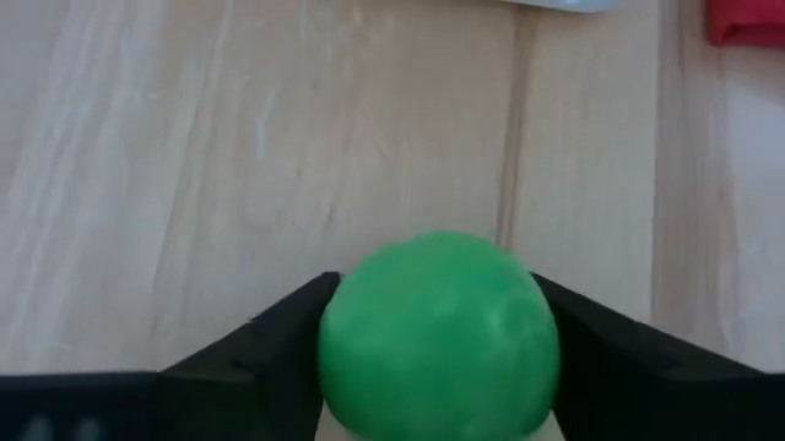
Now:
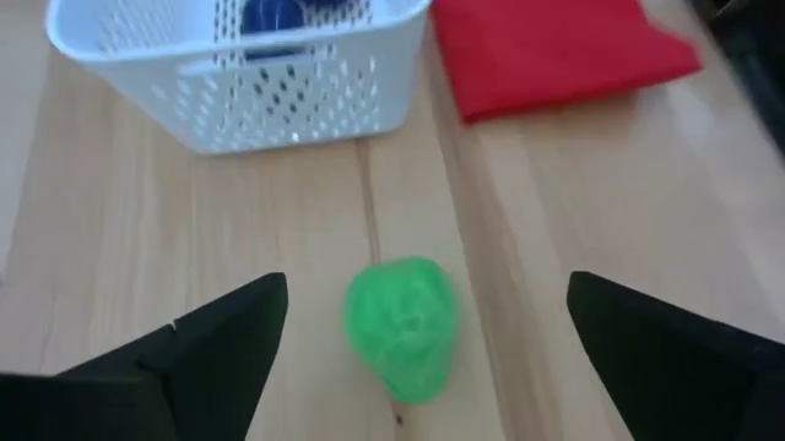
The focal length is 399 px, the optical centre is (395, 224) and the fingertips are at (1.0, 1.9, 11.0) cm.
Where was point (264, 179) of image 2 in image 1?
[350, 35]
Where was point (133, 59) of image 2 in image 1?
out of view
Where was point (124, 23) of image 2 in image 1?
out of view
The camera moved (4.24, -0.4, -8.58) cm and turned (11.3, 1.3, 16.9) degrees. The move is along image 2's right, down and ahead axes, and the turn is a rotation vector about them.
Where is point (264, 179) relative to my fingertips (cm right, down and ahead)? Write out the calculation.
Same point in image 1: (350, 35)
Lens distortion: small
With the camera's turn undone = (350, 35) rotated by (-11.3, -1.3, -16.9) degrees = (305, 143)
Shift in x = 305 − 264 = 41 px
Pixels from centre = 305 − 395 = -90 px
Depth = (focal length × move right − pixels from centre × move ahead) ÷ shift = (399 × 4.24 − (-90) × (-8.58)) ÷ 41 = (1691.76 − 772.2) ÷ 41 = 919.56 ÷ 41 = 22.4 cm
Right of the camera = (x − centre x) × depth ÷ focal length = (264 − 395) × 22.4 ÷ 399 = -7.4 cm
Down from the camera = (y − centre y) × depth ÷ focal length = (179 − 224) × 22.4 ÷ 399 = -2.5 cm
Offset = (right, down, depth) − fingertips = (-7.4, -2.5, 22.4) − (1.0, 1.9, 11.0) = (-8.4, -4.4, 11.4) cm
Would the fingertips close on that exact spot? no
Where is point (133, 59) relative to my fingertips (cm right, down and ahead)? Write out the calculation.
Same point in image 1: out of view, so can't triangulate
Depth by eye ≈ 14.5 cm
Right of the camera ≈ -9.7 cm
Down from the camera ≈ -6.1 cm
Offset = (right, down, depth) − fingertips = (-9.7, -6.1, 14.5) − (1.0, 1.9, 11.0) = (-10.7, -8.0, 3.5) cm
Would the fingertips close on that exact spot? no
